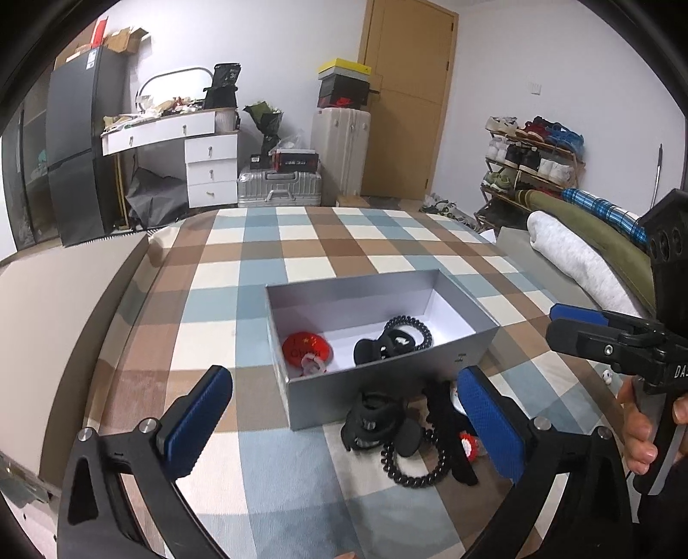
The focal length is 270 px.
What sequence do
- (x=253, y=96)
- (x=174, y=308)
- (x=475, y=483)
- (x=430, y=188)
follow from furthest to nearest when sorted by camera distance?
(x=430, y=188) → (x=253, y=96) → (x=174, y=308) → (x=475, y=483)

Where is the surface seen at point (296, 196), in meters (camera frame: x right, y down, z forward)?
(-0.269, -0.548, 1.411)

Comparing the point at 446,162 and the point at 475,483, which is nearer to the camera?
the point at 475,483

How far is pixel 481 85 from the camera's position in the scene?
143.1 cm

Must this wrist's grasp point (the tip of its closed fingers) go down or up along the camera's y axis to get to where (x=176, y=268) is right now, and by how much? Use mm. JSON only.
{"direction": "up", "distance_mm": 70}

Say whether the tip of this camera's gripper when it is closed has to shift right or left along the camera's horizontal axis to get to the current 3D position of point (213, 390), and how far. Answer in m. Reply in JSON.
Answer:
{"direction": "left", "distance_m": 0.050}

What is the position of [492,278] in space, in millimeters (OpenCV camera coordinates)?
(261, -27, 416)

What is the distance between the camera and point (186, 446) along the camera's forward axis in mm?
62

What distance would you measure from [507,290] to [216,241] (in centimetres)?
49.7

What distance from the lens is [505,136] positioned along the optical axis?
120.2cm

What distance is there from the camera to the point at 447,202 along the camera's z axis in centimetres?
204.2

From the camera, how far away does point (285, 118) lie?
1.621 metres

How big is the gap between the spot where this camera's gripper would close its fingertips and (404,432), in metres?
0.074

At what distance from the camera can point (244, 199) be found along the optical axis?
1.329 meters

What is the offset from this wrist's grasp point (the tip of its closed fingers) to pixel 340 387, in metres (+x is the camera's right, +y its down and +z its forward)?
(-0.002, 0.024, 0.028)

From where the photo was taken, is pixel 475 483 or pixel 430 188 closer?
pixel 475 483

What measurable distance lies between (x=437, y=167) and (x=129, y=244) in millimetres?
2572

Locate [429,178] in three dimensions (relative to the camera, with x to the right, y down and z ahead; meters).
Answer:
(0.834, -1.127, 2.317)

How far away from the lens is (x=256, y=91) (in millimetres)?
1426

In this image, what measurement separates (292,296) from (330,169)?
1.550 m

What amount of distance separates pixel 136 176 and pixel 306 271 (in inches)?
76.38

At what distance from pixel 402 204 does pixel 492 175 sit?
90.8 cm

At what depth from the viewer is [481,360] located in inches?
9.99

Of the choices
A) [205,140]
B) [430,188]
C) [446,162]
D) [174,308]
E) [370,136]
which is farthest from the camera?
[430,188]

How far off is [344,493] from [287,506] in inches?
1.53

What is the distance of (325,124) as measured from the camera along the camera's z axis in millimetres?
1426

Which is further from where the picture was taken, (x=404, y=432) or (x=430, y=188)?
(x=430, y=188)
